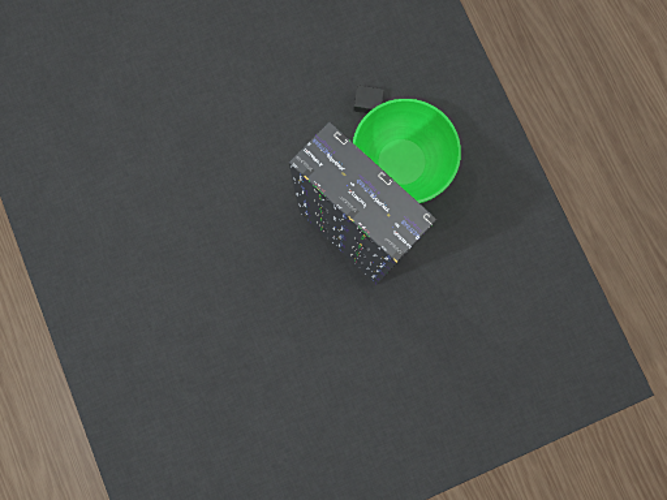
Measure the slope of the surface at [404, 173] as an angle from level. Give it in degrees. 0
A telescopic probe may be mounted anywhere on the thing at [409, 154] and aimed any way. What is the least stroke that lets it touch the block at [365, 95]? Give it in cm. 1.5
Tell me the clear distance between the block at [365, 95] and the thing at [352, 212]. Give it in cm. 11.0
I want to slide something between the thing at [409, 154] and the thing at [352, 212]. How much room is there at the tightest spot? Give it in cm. 2.0
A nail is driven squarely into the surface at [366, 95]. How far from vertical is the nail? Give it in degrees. 0
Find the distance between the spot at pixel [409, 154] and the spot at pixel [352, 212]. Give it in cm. 28.9
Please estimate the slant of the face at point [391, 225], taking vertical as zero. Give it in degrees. 90
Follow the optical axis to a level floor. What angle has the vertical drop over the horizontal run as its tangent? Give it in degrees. 82
